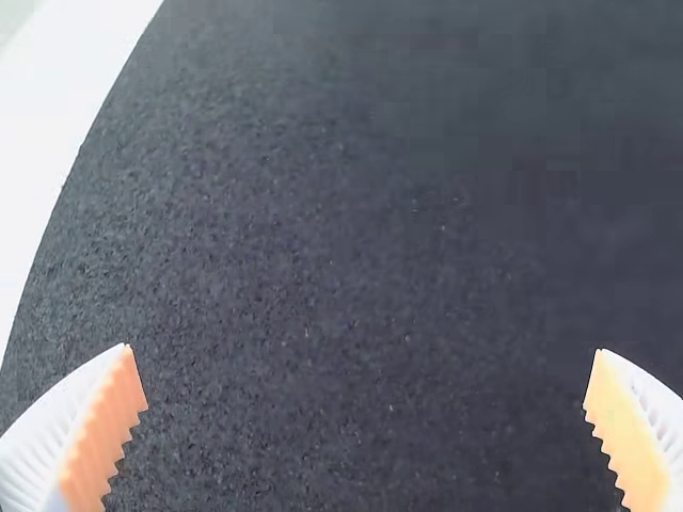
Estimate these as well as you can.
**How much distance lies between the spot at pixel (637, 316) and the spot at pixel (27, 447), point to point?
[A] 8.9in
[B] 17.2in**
[A]

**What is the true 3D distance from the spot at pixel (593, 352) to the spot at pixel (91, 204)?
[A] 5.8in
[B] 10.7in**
[B]

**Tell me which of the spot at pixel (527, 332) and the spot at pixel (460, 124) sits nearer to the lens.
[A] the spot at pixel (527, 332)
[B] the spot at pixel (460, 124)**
[A]

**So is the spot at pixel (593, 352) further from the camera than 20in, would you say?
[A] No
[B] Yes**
[A]

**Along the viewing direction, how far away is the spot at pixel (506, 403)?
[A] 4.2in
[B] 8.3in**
[B]

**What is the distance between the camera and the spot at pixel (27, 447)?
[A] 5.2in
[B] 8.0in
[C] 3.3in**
[C]

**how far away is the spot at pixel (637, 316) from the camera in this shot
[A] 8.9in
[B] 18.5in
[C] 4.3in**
[A]

